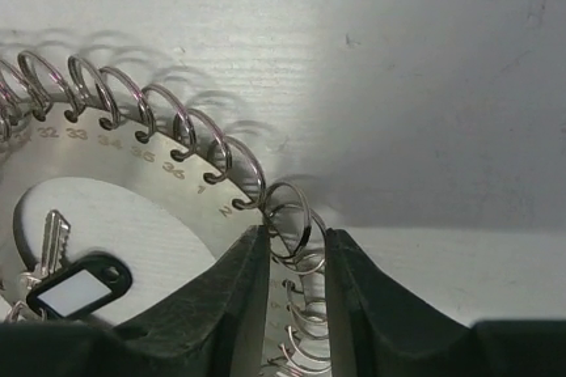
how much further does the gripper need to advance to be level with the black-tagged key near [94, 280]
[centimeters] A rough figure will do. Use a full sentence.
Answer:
The black-tagged key near [94, 280] lies ahead of the gripper tips, along the gripper axis, by 1 cm.
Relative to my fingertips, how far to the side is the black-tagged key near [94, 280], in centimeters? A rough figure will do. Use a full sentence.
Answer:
The left-right offset of the black-tagged key near [94, 280] with respect to the end effector is 8 cm to the left.
